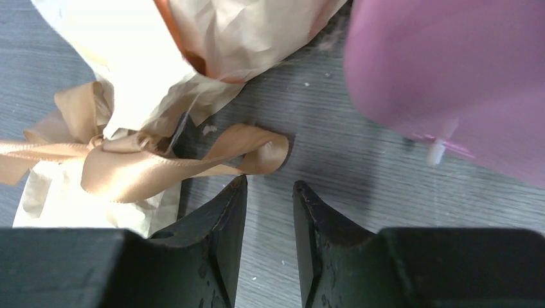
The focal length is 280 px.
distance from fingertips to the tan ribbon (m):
0.070
